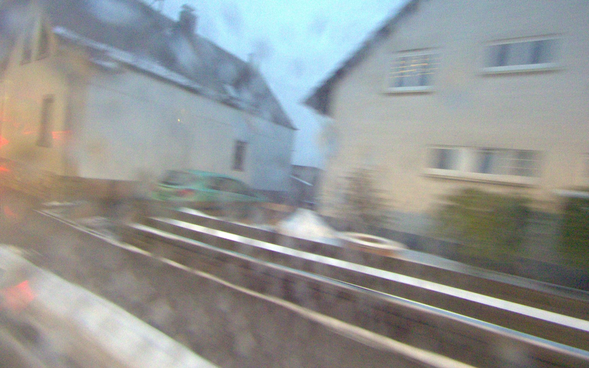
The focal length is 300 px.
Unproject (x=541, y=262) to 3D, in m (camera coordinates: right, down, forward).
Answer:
(5.78, 1.59, 7.11)

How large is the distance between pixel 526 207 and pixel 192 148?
38.0ft

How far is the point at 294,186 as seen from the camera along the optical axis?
2028 cm

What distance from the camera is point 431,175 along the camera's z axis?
8479 millimetres

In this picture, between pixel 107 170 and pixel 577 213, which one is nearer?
pixel 577 213

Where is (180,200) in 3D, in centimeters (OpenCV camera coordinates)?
(-284, 19, 748)

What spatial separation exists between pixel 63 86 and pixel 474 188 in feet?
39.8

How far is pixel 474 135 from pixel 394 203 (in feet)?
8.88

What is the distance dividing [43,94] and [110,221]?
665cm

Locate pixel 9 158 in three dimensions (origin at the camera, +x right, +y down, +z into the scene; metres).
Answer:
(-11.94, -1.37, 12.63)

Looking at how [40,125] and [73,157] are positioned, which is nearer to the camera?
[73,157]

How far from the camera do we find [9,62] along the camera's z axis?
13.1 m

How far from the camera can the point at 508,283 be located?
5.94 m

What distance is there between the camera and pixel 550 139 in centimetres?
711

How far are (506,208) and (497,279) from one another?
1.39m

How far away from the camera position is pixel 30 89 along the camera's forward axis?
1138 centimetres

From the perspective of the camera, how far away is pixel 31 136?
1122 cm

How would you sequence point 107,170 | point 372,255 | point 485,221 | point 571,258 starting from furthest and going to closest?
point 107,170 > point 372,255 > point 485,221 > point 571,258

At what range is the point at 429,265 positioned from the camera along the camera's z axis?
6206 millimetres

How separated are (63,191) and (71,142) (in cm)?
149

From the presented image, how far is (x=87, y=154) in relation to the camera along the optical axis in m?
9.76

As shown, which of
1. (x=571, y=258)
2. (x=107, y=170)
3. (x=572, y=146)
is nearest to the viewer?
(x=571, y=258)

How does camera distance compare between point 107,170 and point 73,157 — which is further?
point 107,170
